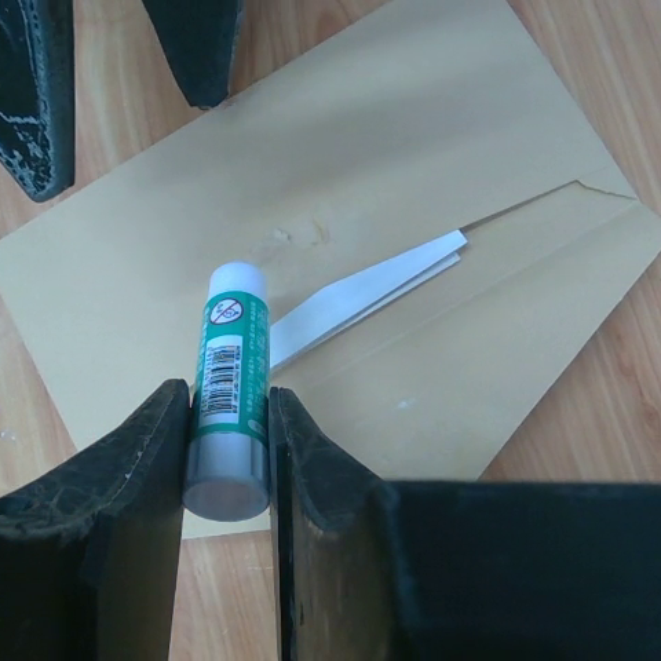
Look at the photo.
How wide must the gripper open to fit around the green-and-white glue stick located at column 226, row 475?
0.017m
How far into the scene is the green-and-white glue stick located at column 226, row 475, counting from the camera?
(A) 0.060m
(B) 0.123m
B
